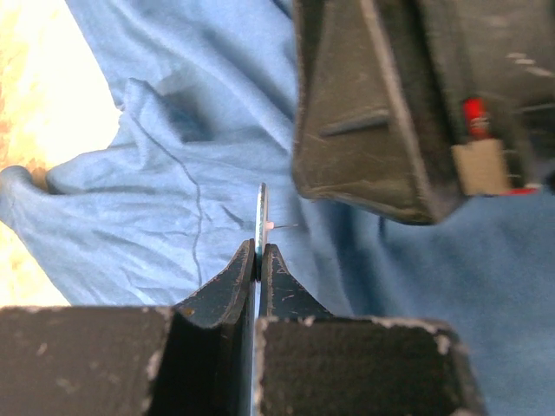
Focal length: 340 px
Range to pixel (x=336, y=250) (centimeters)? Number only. 16.7
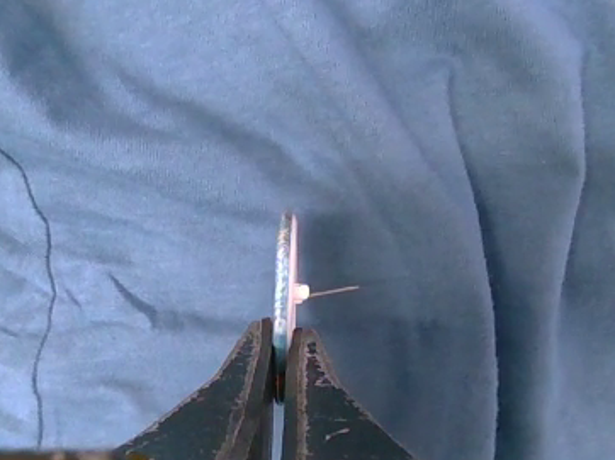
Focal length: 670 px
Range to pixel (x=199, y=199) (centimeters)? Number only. 17.4
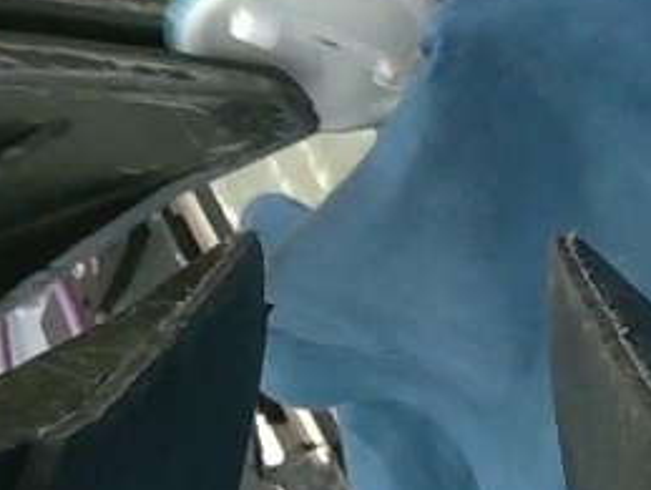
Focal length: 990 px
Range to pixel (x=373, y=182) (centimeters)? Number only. 16.0
